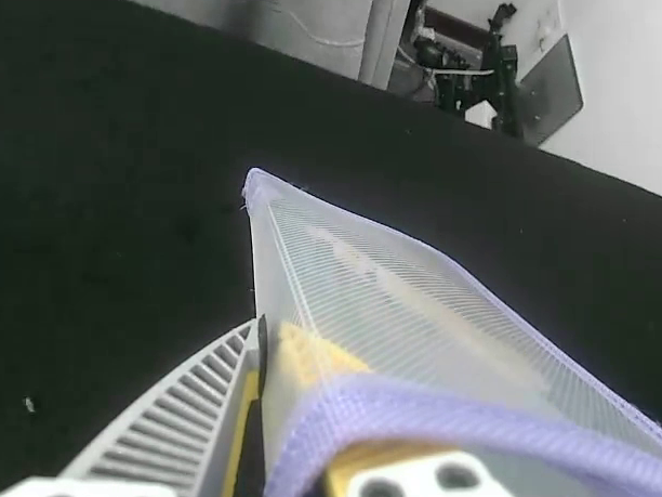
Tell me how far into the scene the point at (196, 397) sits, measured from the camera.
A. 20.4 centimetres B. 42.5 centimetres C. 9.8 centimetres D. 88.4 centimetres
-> C.
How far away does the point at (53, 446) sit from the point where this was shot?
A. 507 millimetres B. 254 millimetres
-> B.
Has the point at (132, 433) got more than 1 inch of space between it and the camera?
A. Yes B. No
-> A.
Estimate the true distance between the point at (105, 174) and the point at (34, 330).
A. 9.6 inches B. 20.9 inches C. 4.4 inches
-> C.
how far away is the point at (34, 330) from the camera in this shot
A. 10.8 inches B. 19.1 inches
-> A.
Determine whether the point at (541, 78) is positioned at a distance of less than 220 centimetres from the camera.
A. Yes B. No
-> A.
